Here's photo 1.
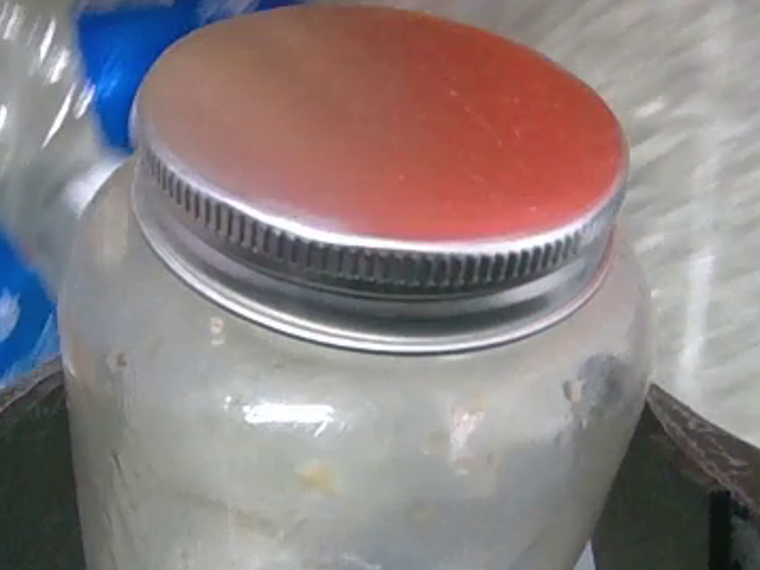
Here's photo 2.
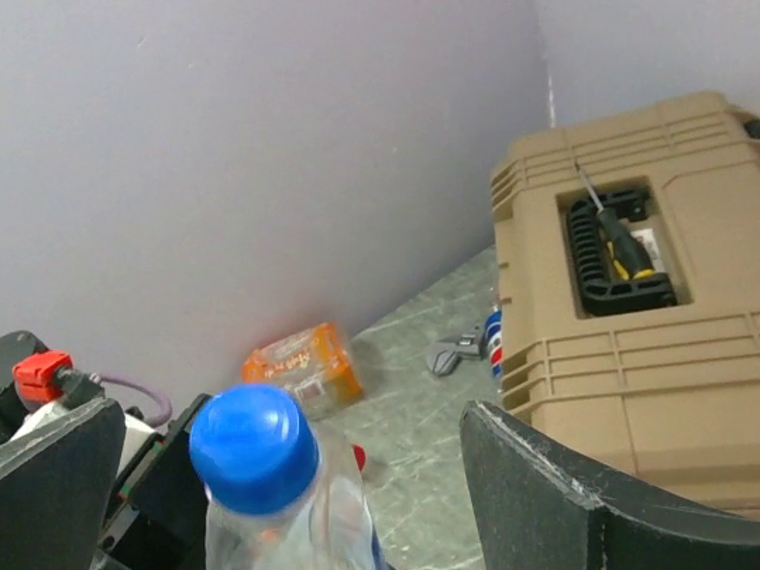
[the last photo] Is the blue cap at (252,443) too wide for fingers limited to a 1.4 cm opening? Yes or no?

Yes.

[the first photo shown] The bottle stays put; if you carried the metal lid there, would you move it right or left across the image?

left

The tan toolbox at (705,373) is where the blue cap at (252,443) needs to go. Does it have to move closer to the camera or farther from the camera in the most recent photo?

farther

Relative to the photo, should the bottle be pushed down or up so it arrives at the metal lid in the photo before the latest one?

down

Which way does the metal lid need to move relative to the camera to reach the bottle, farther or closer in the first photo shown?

farther

